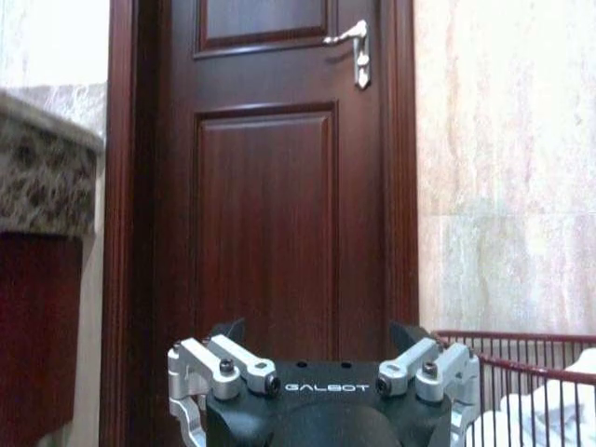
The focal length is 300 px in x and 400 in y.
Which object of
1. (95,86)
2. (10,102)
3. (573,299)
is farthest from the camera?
(95,86)

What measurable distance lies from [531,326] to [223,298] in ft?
2.478

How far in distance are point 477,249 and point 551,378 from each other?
0.269 meters

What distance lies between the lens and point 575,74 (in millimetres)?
683

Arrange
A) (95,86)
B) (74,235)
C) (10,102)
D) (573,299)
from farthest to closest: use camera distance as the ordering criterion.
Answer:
1. (95,86)
2. (74,235)
3. (573,299)
4. (10,102)

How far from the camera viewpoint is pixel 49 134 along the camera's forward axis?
0.685 metres

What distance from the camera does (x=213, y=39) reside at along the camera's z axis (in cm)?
91.7

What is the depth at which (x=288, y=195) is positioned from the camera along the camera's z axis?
2.830 ft

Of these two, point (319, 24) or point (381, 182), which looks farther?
point (319, 24)

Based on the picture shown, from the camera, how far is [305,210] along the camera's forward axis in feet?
2.800

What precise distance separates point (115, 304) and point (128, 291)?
0.039 m

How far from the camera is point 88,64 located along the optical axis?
845mm

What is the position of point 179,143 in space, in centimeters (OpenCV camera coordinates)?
(-37.6, -19.0, 91.0)

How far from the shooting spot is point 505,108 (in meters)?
0.699

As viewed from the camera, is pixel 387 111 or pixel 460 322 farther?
pixel 387 111

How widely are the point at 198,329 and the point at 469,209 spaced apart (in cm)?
75.1

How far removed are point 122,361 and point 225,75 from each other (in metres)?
0.653

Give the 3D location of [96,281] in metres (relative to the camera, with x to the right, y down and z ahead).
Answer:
(-0.561, 0.108, 0.813)

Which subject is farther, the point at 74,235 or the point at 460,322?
the point at 74,235

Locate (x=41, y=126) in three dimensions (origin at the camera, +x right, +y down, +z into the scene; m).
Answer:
(-0.565, -0.164, 0.647)

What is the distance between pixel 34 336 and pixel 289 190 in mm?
663

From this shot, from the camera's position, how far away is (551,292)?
65.8cm

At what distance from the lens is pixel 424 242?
0.705 m
